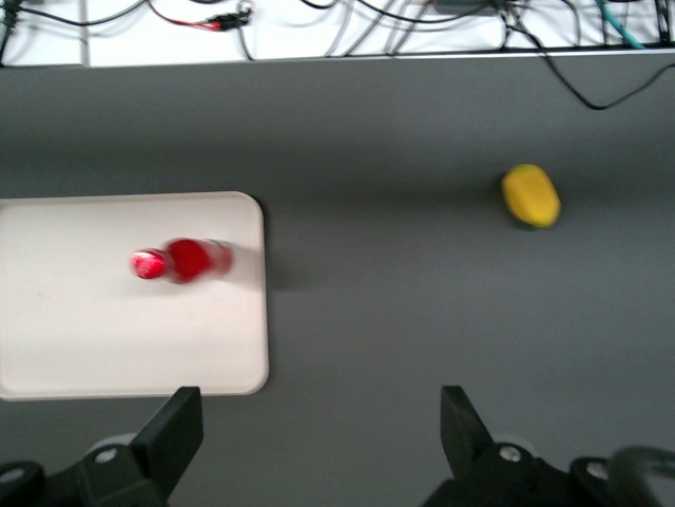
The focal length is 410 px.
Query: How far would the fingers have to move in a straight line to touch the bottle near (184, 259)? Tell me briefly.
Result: I'd put it at 29.6 cm.
